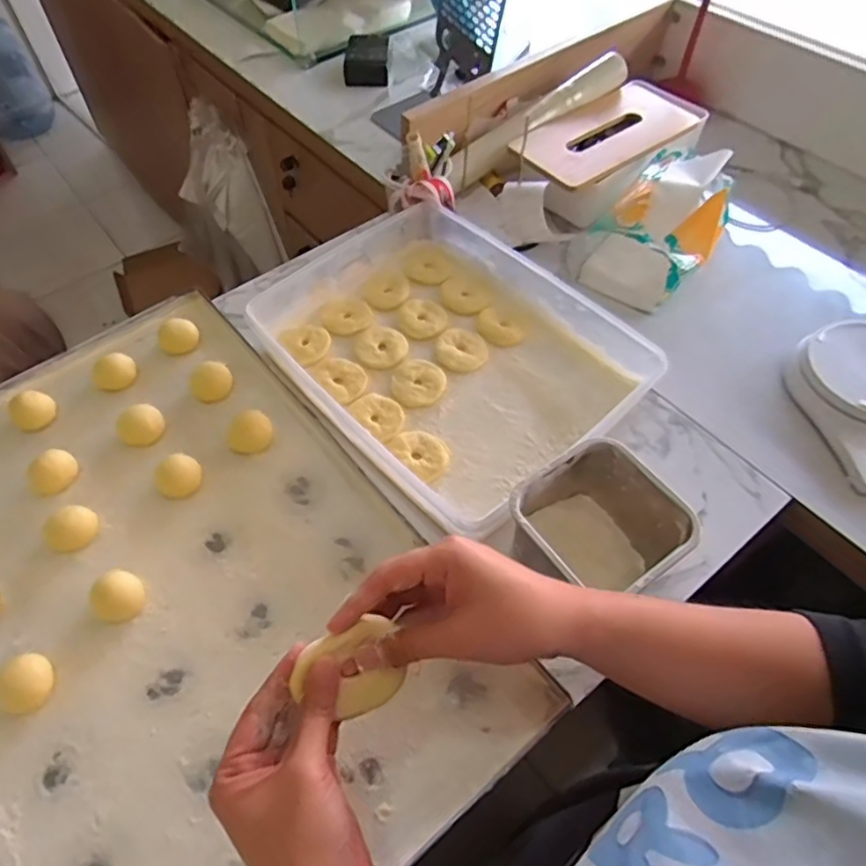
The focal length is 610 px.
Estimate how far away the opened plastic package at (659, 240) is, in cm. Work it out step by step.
Opposite edges: (731, 151), (592, 290)
Physical size ≈ 23.3 cm
Size in pixels = √((731 − 592)² + (290 − 151)²) = 197 px
Distance = focal length × physical size ÷ size in pixels = 610 × 23.3 ÷ 197 = 72.1 cm
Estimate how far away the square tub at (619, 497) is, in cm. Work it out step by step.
Opposite edges: (526, 566), (649, 470)
Physical size ≈ 13.3 cm
Size in pixels = √((649 − 526)² + (566 − 470)²) = 156 px
Distance = focal length × physical size ÷ size in pixels = 610 × 13.3 ÷ 156 = 52.0 cm
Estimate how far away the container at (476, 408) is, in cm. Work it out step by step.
Opposite edges: (342, 237), (561, 456)
Physical size ≈ 33.8 cm
Size in pixels = √((561 − 342)² + (456 − 237)²) = 310 px
Distance = focal length × physical size ÷ size in pixels = 610 × 33.8 ÷ 310 = 66.5 cm
